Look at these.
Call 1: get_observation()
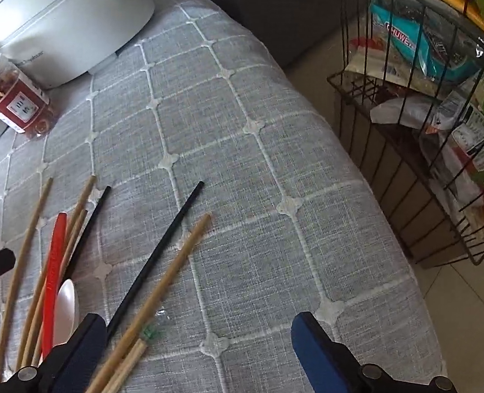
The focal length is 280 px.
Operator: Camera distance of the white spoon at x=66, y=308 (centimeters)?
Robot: 16.0 centimetres
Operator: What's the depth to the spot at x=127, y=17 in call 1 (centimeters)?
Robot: 27.3 centimetres
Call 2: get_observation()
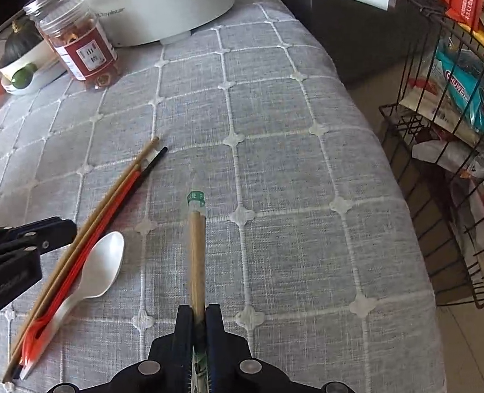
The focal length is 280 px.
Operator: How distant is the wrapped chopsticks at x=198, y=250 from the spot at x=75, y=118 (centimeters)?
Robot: 26.5 centimetres
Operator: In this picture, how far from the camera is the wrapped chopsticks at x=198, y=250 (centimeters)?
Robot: 11.7 centimetres
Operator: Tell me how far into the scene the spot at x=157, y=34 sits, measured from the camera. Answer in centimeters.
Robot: 30.4 centimetres
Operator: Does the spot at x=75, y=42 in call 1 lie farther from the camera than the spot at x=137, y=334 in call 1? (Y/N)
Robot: Y
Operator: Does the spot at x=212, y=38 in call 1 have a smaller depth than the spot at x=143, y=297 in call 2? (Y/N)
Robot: N
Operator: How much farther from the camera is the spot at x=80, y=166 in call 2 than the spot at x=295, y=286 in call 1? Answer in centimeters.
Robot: 8.4 centimetres
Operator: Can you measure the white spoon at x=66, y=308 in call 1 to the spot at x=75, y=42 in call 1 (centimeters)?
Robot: 28.9 centimetres
